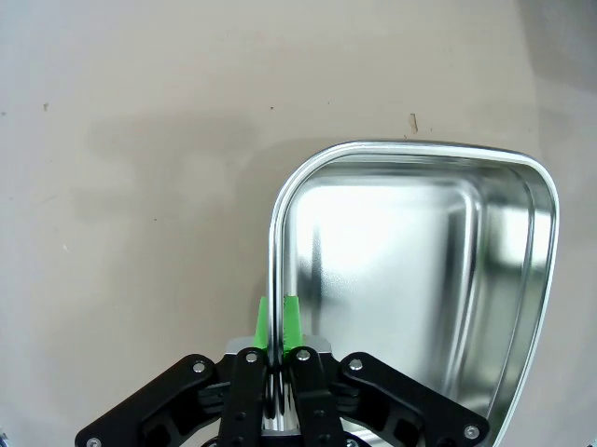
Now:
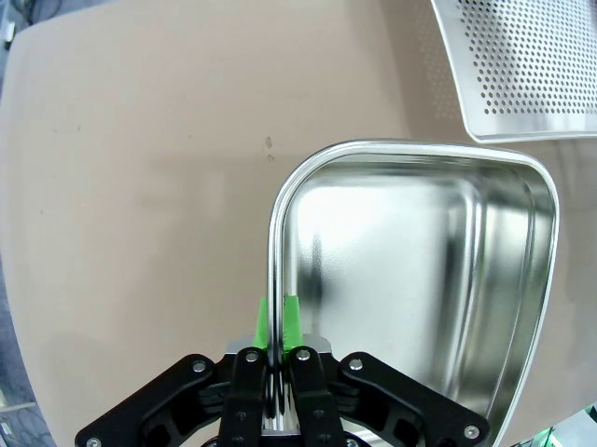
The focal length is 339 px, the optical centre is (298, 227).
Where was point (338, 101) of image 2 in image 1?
[498, 63]
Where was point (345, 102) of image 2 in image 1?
[507, 65]
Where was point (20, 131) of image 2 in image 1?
out of view
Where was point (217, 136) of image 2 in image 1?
[323, 105]
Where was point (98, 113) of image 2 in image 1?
[77, 69]
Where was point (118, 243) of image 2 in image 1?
[137, 312]
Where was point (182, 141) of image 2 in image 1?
[253, 113]
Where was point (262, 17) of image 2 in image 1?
out of view
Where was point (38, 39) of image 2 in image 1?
out of view
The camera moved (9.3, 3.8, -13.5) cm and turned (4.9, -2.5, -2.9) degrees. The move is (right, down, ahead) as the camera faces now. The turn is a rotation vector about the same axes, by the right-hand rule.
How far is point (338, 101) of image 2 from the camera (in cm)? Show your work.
Match in image 1: (498, 63)
Lens distortion: too large to triangulate
Estimated depth ≈ 29.6 cm
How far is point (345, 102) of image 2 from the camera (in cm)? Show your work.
Match in image 1: (507, 65)
Lens distortion: too large to triangulate
Estimated depth ≈ 29.6 cm
